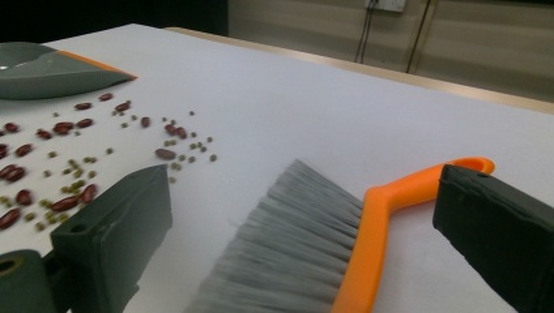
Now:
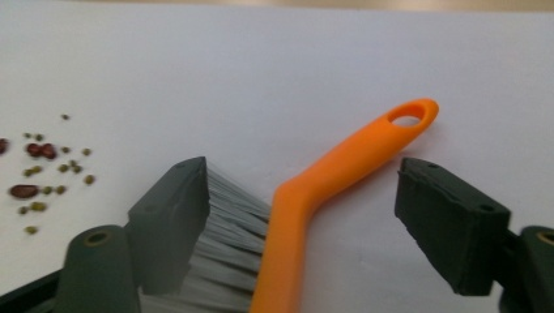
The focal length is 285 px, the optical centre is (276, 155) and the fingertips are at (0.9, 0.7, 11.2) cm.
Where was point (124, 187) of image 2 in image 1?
[239, 168]
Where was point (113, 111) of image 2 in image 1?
[228, 117]
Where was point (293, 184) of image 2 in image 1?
[379, 189]
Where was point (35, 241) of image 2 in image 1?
[174, 188]
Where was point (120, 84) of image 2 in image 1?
[233, 100]
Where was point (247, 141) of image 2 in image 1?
[335, 159]
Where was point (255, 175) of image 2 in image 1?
[342, 182]
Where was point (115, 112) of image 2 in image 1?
[230, 118]
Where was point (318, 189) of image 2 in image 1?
[397, 197]
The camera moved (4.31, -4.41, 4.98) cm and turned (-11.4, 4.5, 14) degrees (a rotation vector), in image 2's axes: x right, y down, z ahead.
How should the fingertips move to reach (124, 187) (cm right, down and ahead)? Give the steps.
Match in image 1: (239, 168)
Lens distortion: small
With the camera's turn undone = (239, 168) rotated by (11.4, -4.5, -14) degrees = (213, 123)
Shift in x = 213 − 124 = 89 px
Pixels from centre = 213 − 276 = -63 px
Depth = (focal length × move right − pixels from centre × move ahead) / shift = (285 × 4.31 − (-63) × 4.98) / 89 = (1228.35 − (-313.74)) / 89 = 1542.09 / 89 = 17.3 cm
Right of the camera = (x − centre x) × depth / focal length = (124 − 276) × 17.3 / 285 = -9.2 cm
Down from the camera = (y − centre y) × depth / focal length = (187 − 155) × 17.3 / 285 = 1.9 cm
Offset = (right, down, depth) − fingertips = (-9.2, 1.9, 17.3) − (0.9, 0.7, 11.2) = (-10.1, 1.2, 6.1) cm
Between the fingers? no
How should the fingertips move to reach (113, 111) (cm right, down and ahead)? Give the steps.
Match in image 1: (228, 117)
Lens distortion: small
With the camera's turn undone = (228, 117) rotated by (11.4, -4.5, -14) degrees = (187, 73)
Shift in x = 187 − 113 = 74 px
Pixels from centre = 187 − 276 = -89 px
Depth = (focal length × move right − pixels from centre × move ahead) / shift = (285 × 4.31 − (-89) × 4.98) / 74 = (1228.35 − (-443.22)) / 74 = 1671.57 / 74 = 22.6 cm
Right of the camera ≈ -13.1 cm
Down from the camera ≈ -3.6 cm
Offset = (right, down, depth) − fingertips = (-13.1, -3.6, 22.6) − (0.9, 0.7, 11.2) = (-14.0, -4.3, 11.4) cm
Between the fingers? no
